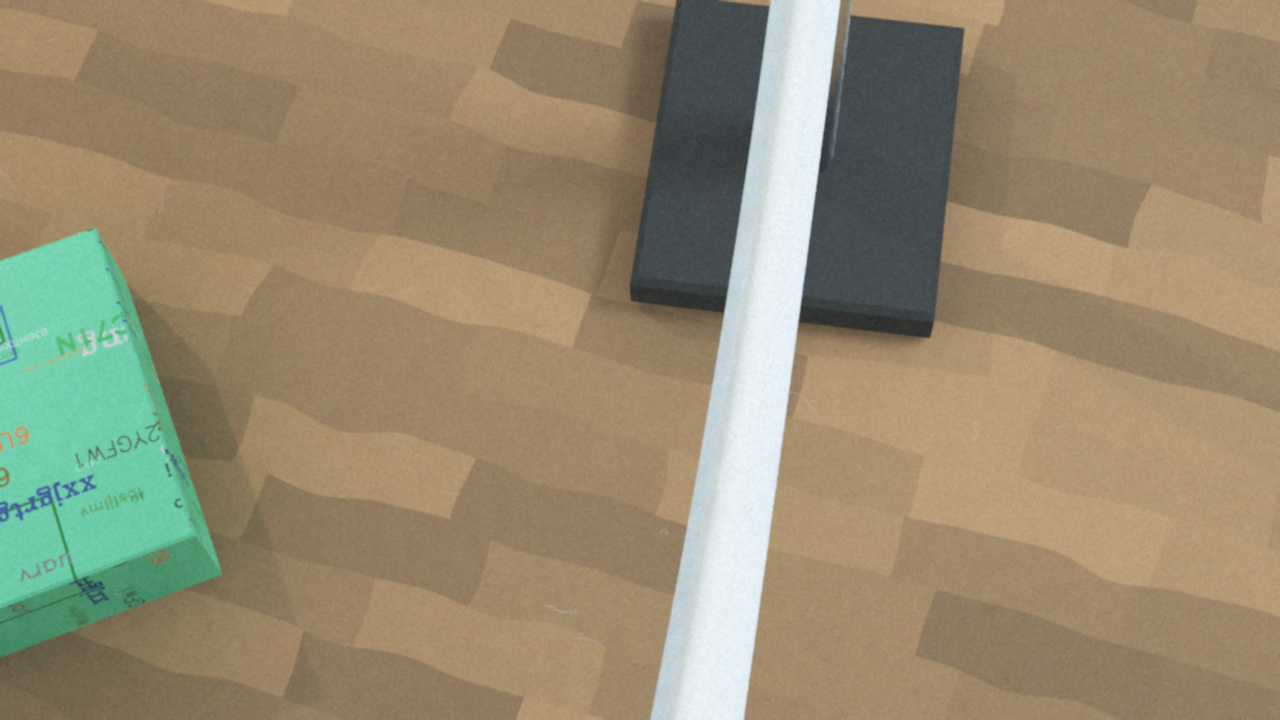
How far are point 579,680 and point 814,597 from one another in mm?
66

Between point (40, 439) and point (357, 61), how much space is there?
15.3cm

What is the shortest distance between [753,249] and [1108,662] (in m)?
0.228

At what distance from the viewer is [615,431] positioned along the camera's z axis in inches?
23.36

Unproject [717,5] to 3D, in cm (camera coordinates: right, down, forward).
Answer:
(2.2, -10.3, 62.7)

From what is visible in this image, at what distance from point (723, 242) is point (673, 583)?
9.5cm

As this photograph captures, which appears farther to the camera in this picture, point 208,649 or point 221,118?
point 221,118

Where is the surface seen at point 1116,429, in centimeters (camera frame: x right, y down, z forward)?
(13.0, 1.9, 59.0)

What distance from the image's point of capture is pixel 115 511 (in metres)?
0.551

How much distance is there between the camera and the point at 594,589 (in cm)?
57.6

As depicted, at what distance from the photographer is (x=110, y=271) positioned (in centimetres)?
58.0

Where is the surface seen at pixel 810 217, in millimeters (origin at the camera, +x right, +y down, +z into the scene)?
(33, -28, 418)

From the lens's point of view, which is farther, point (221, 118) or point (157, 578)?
point (221, 118)

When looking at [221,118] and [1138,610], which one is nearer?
[1138,610]

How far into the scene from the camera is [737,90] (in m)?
0.616

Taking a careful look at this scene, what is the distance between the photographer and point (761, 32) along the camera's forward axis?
2.045 ft

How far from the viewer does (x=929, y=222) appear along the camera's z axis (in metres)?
0.599

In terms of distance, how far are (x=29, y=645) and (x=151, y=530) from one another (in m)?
0.055

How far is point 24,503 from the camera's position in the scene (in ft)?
1.812

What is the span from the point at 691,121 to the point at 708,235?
0.119 ft

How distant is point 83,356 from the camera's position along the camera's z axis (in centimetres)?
56.8
